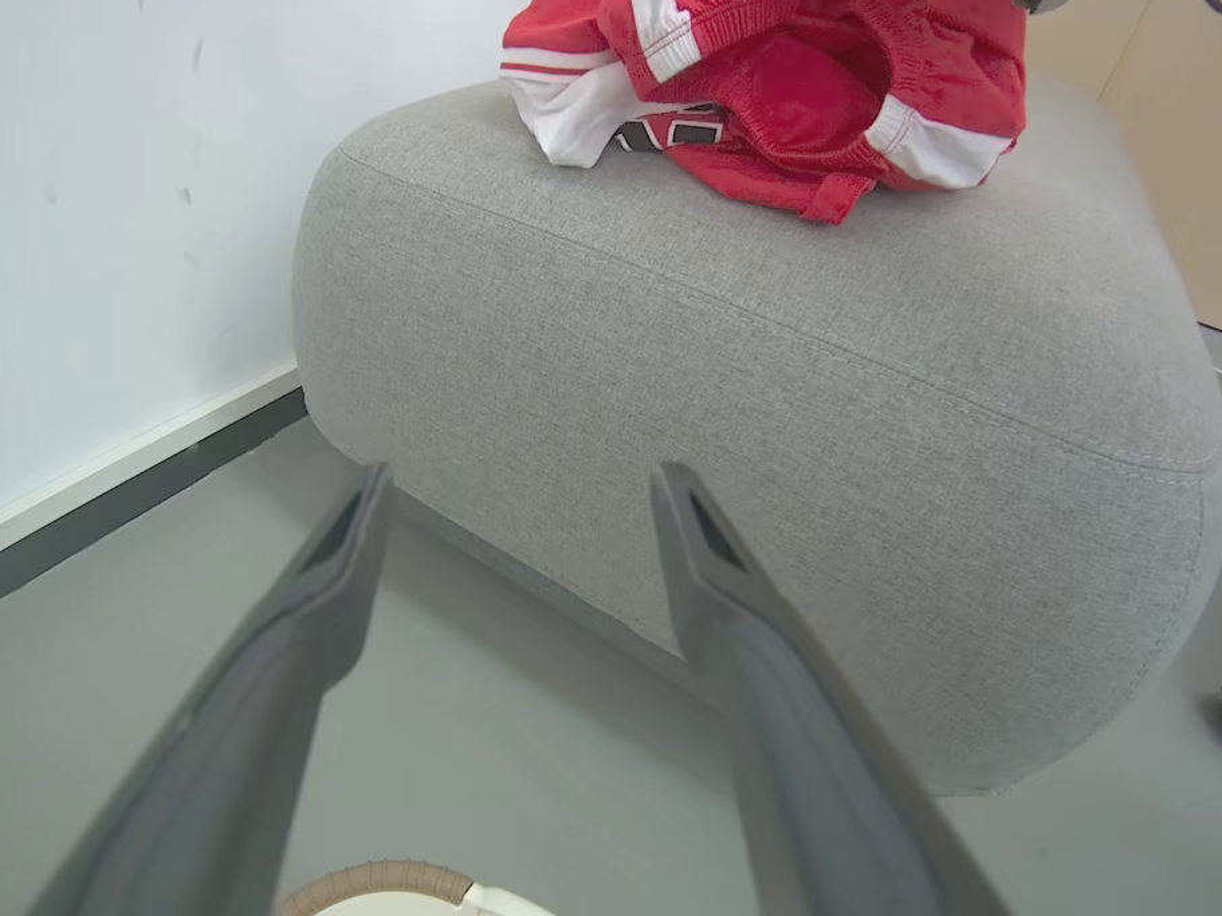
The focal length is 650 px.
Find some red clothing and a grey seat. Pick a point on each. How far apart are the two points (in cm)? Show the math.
Red clothing: pixel (771, 73), depth ≈ 32.0 cm
Grey seat: pixel (797, 392), depth ≈ 30.0 cm
Offset across the image ≈ 16.3 cm
Depth offset = 32.0 - 30.0 = 2.0 cm
Total distance = √(offset across the image² + depth offset²) = √(16.3² + 2.0²) = 16.4 cm
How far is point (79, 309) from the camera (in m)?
0.454
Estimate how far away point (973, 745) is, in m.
0.321
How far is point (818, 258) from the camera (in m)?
0.316
